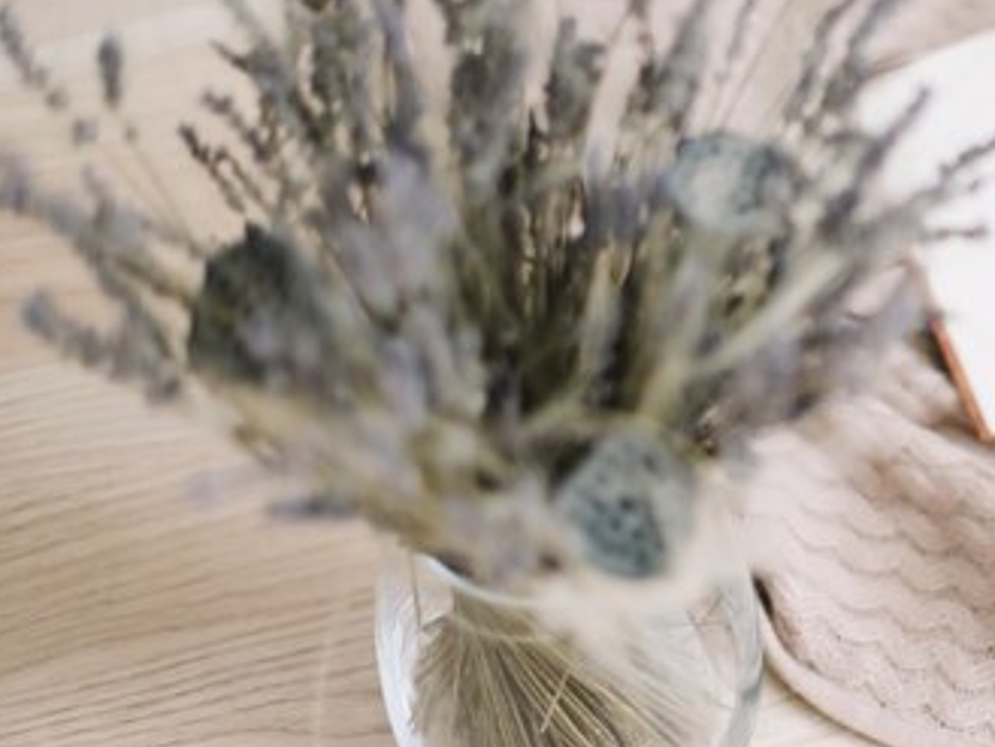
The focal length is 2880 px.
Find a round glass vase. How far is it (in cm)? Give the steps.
Location: (573, 694)
Endpoints: (388, 709), (760, 678)
Size in the image = √((760 − 388)² + (709 − 678)²) = 373 px
Real size ≈ 15.3 cm
Distance = focal length × real size ÷ size in the image = 2880 × 15.3 ÷ 373 = 118.1 cm
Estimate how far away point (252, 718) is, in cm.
126.1
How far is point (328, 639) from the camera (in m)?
1.280
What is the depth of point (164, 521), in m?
1.300
